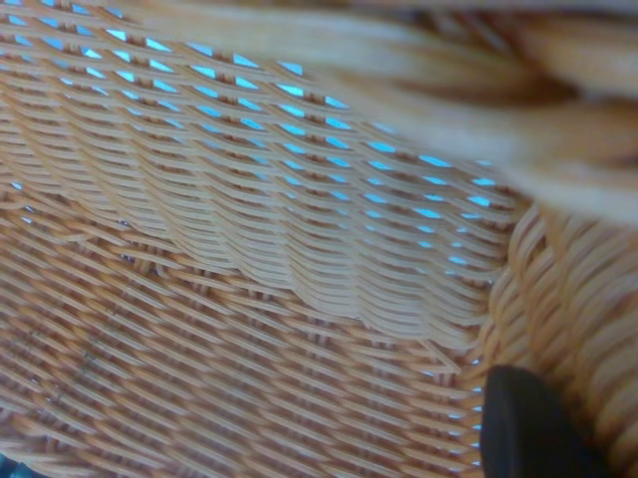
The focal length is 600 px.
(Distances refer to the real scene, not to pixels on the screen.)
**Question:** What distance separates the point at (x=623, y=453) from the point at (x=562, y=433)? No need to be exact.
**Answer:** 1cm

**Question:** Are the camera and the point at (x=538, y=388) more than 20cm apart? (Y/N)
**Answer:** N

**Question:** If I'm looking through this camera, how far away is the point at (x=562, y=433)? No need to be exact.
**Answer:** 10cm

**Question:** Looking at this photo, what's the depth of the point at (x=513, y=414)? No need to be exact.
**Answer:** 10cm

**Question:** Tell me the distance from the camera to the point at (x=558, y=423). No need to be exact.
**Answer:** 10cm

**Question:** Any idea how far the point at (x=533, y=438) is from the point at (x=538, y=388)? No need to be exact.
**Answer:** 2cm

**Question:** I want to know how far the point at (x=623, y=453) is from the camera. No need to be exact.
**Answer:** 9cm

